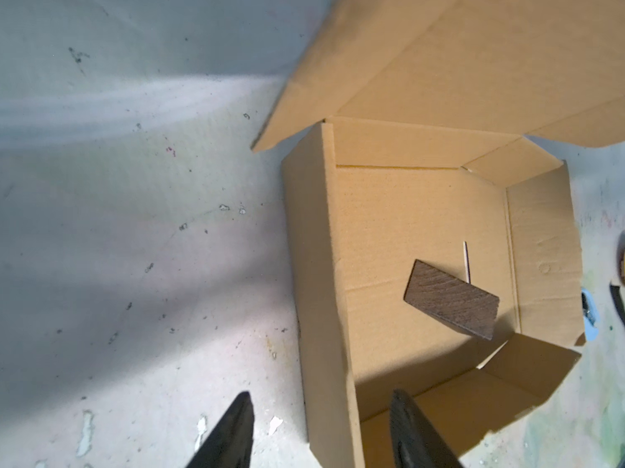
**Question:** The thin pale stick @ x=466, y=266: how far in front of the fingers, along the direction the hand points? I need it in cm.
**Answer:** 13.0 centimetres

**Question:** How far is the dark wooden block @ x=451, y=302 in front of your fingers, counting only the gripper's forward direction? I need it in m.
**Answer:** 0.098 metres

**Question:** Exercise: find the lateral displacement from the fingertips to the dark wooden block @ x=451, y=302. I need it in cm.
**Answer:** 9.5 centimetres to the right

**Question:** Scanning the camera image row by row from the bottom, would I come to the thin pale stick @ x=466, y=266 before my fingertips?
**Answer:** no

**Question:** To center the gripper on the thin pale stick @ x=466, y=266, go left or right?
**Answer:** right

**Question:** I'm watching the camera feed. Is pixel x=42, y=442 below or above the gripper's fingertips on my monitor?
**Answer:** below

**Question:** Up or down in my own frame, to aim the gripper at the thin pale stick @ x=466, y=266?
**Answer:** down

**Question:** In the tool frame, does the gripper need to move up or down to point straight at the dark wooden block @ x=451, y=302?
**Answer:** down

